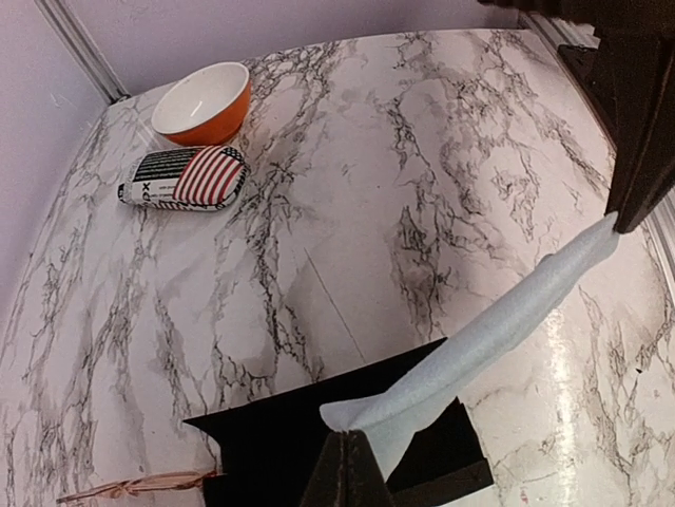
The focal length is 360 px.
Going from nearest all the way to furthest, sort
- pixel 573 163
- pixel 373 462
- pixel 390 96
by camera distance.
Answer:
pixel 373 462
pixel 573 163
pixel 390 96

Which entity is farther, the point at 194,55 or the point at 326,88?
the point at 194,55

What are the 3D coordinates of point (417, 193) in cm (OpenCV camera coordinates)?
(5.9, -5.4, 28.3)

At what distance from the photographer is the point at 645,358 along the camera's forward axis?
0.185 metres

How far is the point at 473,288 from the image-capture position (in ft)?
0.779

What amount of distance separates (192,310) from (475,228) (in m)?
0.234

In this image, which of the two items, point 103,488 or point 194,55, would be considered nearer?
point 103,488

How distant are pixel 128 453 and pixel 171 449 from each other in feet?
0.154

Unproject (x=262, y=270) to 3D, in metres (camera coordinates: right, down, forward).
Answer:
(-0.065, 0.008, 0.277)

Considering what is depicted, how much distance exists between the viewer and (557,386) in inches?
7.66

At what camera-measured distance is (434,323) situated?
232mm

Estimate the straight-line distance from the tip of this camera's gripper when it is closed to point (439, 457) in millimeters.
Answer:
106

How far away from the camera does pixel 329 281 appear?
0.261 m

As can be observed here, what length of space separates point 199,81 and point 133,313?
268mm

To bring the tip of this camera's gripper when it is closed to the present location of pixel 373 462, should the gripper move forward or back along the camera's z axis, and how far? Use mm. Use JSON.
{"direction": "back", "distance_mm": 18}

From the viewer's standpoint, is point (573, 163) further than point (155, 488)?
Yes

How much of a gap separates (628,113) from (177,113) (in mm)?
405

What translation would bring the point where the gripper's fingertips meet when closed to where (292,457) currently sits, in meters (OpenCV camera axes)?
(-0.033, 0.071, 0.108)

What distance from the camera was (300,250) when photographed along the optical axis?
279mm

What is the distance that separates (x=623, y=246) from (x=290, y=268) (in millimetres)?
270

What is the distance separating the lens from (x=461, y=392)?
0.207 m

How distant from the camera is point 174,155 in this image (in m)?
0.309

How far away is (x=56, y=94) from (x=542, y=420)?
2.441 ft

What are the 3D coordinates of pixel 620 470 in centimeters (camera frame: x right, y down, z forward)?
(18.1, 13.7, 15.6)

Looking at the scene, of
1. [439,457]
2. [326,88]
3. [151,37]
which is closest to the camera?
[439,457]

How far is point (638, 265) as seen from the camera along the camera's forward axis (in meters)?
0.215

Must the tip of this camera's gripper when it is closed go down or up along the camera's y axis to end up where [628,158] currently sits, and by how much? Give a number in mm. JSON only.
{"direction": "up", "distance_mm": 89}
